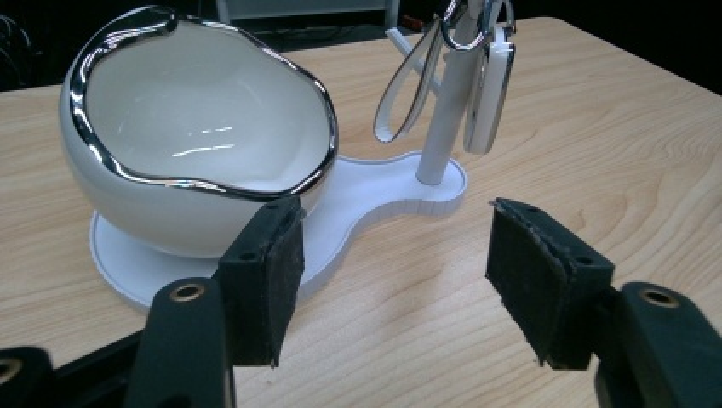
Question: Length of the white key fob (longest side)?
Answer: about 6.5 cm

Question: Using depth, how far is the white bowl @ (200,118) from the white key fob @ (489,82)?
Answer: about 17.5 cm

